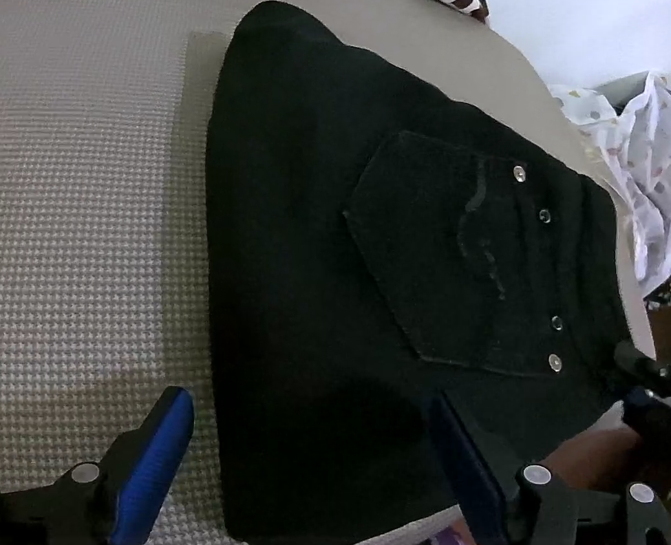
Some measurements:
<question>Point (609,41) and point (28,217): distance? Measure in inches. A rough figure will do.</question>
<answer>approx. 43 inches</answer>
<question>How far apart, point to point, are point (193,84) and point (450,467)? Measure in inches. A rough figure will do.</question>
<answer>approx. 8 inches</answer>
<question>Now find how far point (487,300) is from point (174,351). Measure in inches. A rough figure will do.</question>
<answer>approx. 5 inches</answer>
